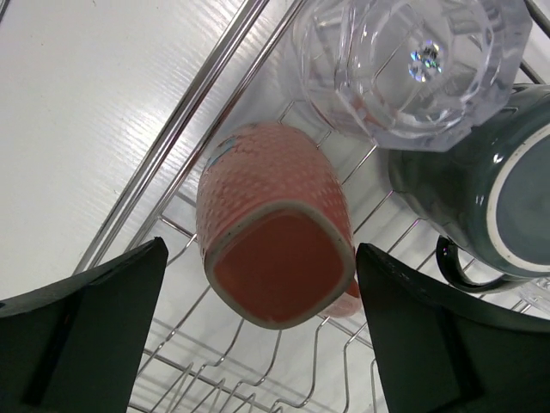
Is the dark mug at column 482, row 193 less or more of a hazard to an arm working on the left side of the view than to one on the right?
Less
If this photo were flipped left to right, which half would the dark mug at column 482, row 193 appear in, right or left?
Left
